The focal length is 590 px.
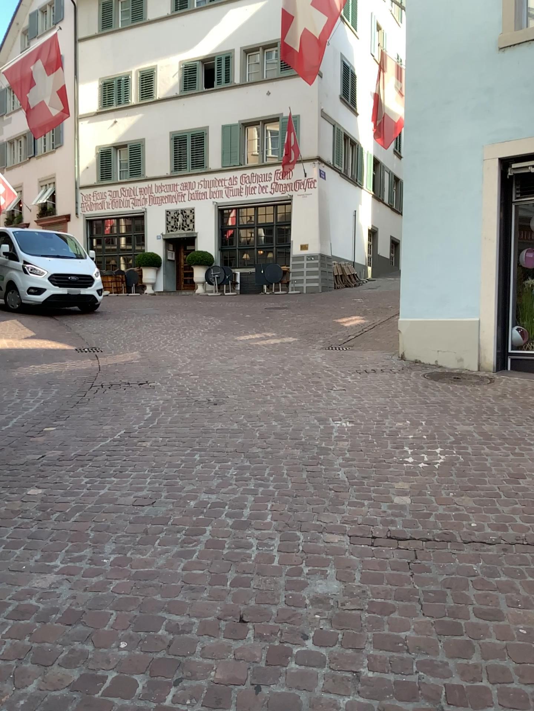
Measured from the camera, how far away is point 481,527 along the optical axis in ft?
9.30

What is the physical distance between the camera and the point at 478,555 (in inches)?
102

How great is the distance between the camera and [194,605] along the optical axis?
2283mm

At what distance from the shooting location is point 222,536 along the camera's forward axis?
2.85 meters

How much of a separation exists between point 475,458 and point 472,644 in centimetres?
191

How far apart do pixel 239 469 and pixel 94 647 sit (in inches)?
69.2

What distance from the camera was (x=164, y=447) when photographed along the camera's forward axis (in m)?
4.22

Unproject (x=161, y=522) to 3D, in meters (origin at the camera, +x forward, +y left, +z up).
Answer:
(3.02, 0.54, -0.86)

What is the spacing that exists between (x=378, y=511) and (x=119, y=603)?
1.38 meters

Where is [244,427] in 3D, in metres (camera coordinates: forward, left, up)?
(4.63, 0.18, -0.58)

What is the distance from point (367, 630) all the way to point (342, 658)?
176 mm

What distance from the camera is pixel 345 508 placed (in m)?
3.11

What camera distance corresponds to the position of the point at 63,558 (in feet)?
8.79

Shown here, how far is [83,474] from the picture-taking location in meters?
3.71

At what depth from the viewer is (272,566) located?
2.55 metres

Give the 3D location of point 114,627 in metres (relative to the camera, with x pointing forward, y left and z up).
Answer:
(2.17, 0.56, -1.00)
